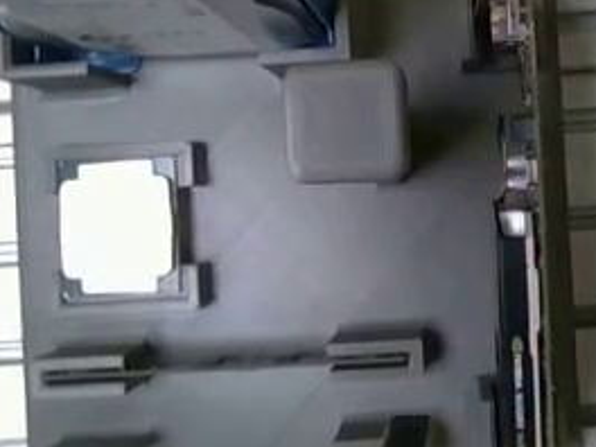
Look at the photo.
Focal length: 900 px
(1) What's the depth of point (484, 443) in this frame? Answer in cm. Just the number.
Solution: 34.9
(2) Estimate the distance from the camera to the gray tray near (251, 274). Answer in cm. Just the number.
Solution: 36.1
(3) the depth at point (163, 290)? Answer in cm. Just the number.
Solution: 35.5
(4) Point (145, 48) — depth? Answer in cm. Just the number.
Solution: 34.2
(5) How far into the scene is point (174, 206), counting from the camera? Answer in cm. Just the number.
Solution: 35.3
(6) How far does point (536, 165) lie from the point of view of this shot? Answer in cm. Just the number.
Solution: 27.0
